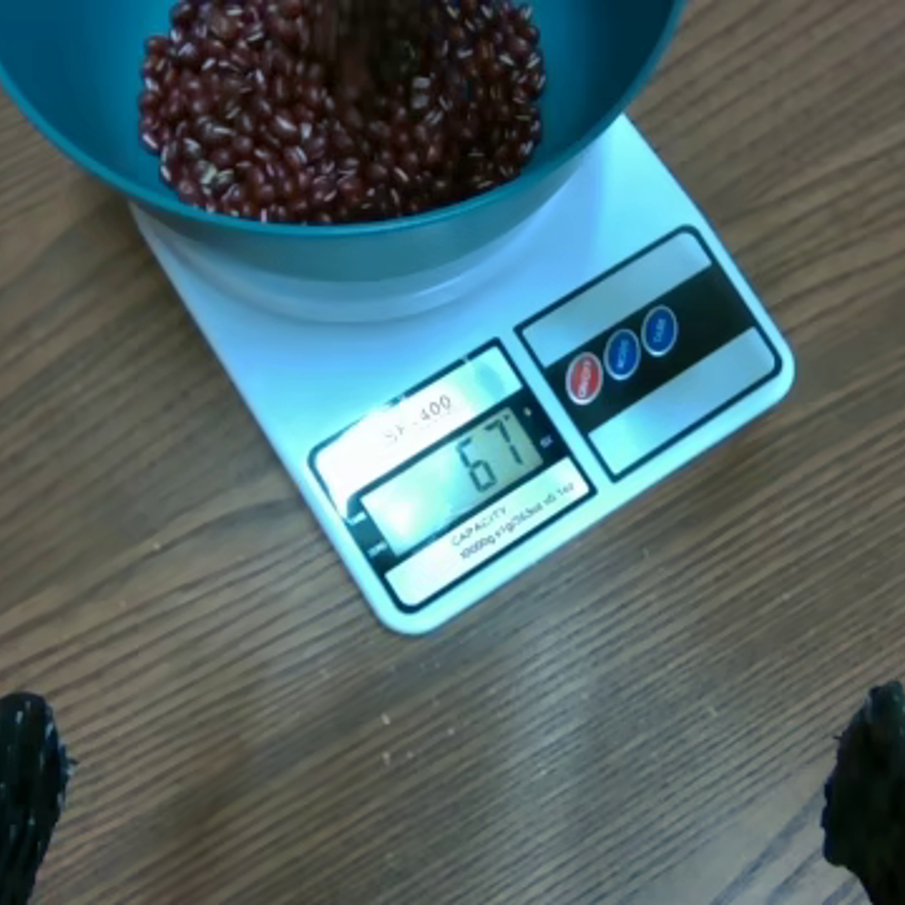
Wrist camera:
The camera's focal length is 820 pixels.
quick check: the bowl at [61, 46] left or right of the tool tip left
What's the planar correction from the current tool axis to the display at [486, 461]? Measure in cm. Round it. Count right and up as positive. (1, -4)
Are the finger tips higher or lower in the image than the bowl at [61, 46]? Lower.
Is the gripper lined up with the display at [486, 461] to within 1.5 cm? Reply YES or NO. NO.
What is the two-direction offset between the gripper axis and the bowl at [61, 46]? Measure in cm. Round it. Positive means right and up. (-10, 7)
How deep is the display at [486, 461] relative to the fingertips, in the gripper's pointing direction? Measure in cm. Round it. 14
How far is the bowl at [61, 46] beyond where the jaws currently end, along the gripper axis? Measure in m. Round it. 0.16
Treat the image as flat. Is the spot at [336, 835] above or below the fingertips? Below.
